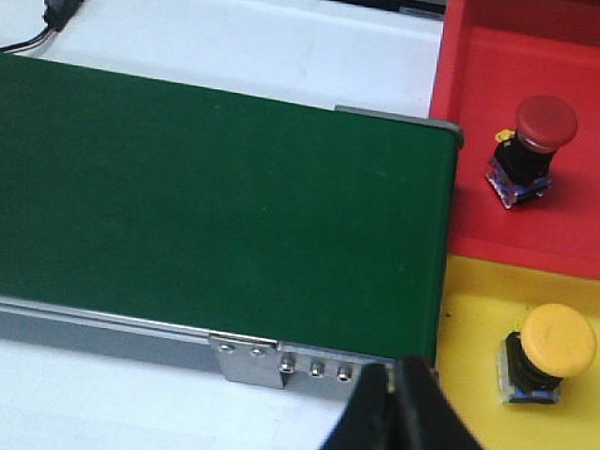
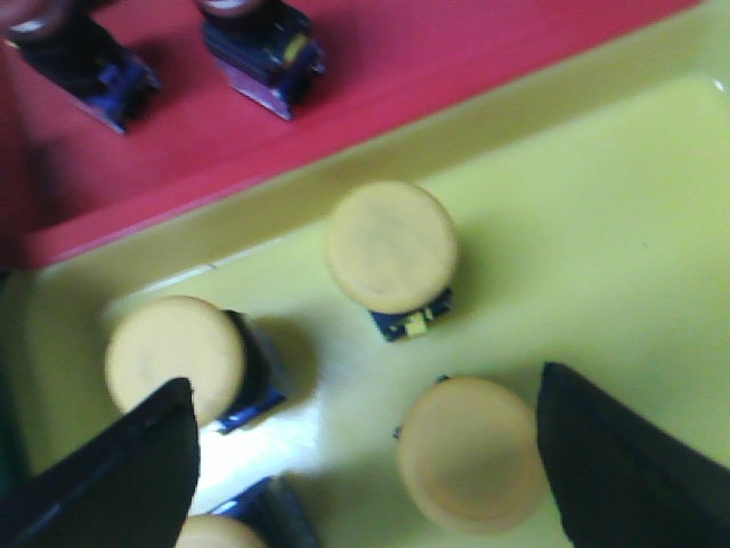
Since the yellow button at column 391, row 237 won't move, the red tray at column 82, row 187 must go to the right in the image to meet it.
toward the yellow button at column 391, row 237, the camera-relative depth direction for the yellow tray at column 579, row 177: closer
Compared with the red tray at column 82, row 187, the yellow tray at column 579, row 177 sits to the right in the photo.
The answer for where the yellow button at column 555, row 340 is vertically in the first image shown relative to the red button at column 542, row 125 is down.
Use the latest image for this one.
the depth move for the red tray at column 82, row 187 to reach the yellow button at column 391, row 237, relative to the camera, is closer
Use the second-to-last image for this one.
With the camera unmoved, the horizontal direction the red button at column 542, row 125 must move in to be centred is left.
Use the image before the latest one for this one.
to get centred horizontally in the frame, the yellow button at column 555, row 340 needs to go left.
